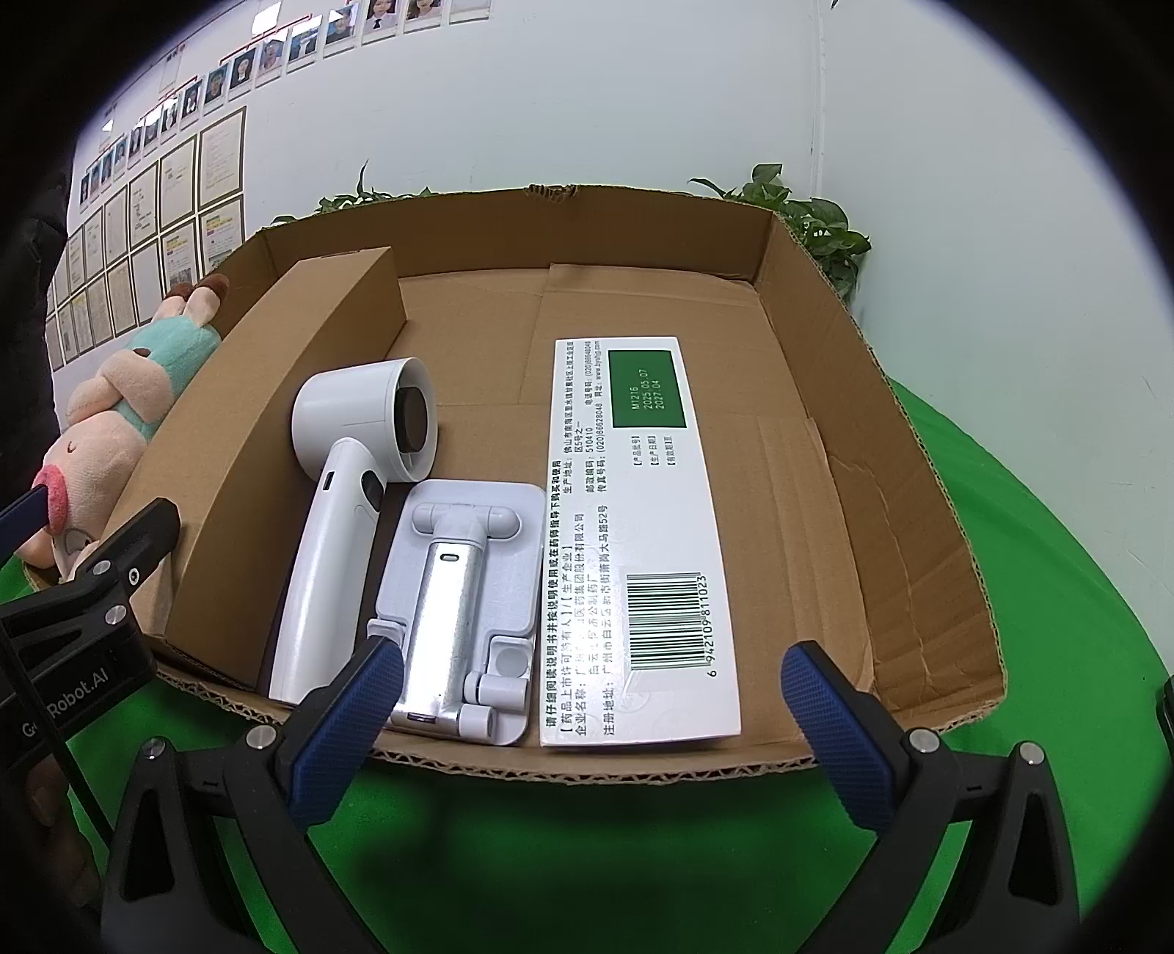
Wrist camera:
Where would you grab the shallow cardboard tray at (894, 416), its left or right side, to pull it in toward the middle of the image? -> left
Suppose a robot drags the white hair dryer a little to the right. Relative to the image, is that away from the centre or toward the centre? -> toward the centre
